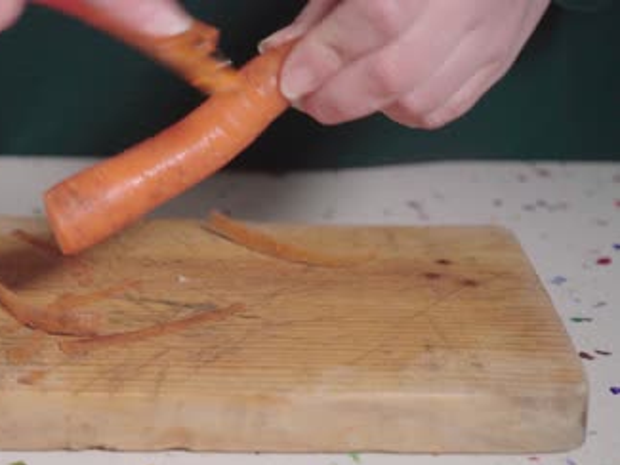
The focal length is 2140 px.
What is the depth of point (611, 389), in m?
0.940
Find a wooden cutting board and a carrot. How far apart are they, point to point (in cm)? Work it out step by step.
Wooden cutting board: pixel (203, 372), depth ≈ 89.3 cm
Carrot: pixel (166, 161), depth ≈ 94.6 cm
Gap across the image ≈ 9.2 cm
Depth gap = 94.6 − 89.3 = 5.3 cm
Distance = √(gap across the image² + depth gap²) = √(9.2² + 5.3²) = 10.6 cm
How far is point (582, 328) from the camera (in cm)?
99.5
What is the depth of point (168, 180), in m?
0.947
